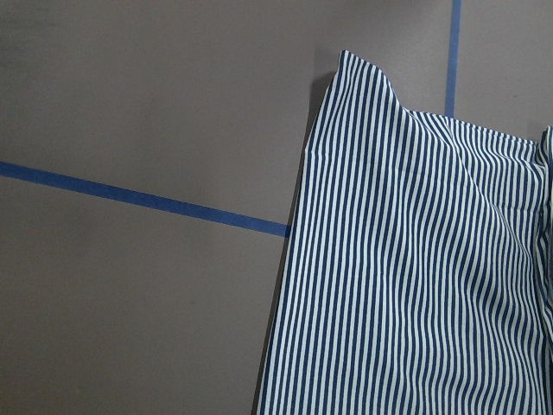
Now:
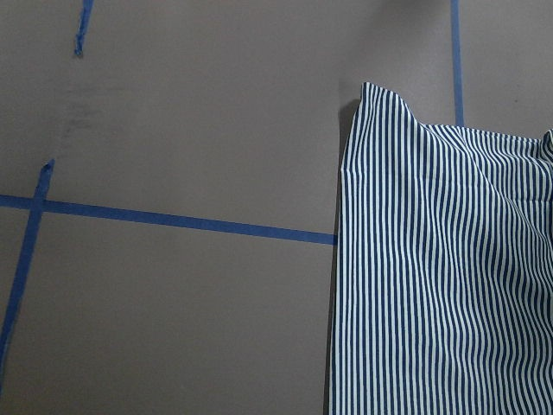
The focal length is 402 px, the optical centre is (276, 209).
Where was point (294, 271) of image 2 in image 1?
[234, 262]
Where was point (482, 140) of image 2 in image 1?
[472, 135]
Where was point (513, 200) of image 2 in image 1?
[499, 206]
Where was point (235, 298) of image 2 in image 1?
[158, 288]
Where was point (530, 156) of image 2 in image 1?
[524, 158]
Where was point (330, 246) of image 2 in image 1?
[281, 238]
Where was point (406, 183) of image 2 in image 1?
[379, 174]
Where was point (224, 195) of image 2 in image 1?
[160, 165]
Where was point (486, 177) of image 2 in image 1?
[471, 177]
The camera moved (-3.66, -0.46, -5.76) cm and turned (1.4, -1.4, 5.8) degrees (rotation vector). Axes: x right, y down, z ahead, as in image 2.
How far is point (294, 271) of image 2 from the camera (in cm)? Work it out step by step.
Match in image 1: (234, 262)
Lens distortion: small
Corrected for the turn = (234, 262) rotated by (-1.4, 1.4, -5.8) degrees = (250, 275)
Shift in x = 250 - 294 = -44 px
Pixels from centre = 250 - 276 = -26 px
Depth = (focal length × move right - pixels from centre × move ahead) / shift = (402 × (-3.66) - (-26) × (-5.76)) / (-44) = (-1471.32 - 149.76) / (-44) = -1621.08 / (-44) = 36.8 cm
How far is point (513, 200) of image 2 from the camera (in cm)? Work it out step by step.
Match in image 1: (499, 206)
Lens distortion: small
Corrected for the turn = (499, 206) rotated by (-1.4, 1.4, -5.8) degrees = (511, 193)
Shift in y = 193 - 200 = -7 px, too small to triangulate
Depth ≈ 42.6 cm
